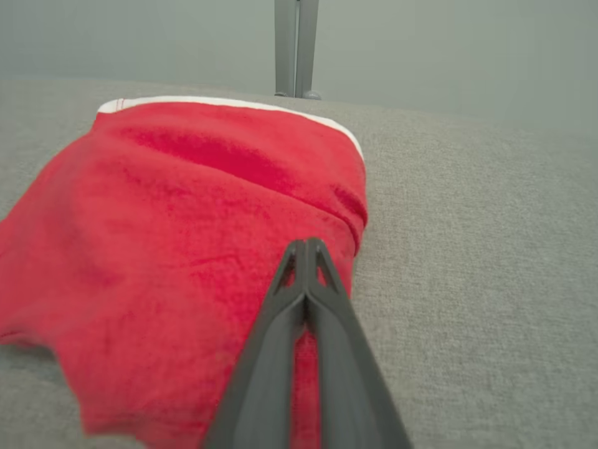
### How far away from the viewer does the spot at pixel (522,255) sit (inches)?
about 6.9 inches

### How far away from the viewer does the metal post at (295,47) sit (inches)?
about 22.2 inches

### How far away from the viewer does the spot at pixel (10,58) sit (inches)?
about 24.4 inches

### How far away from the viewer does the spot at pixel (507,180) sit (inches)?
about 9.0 inches

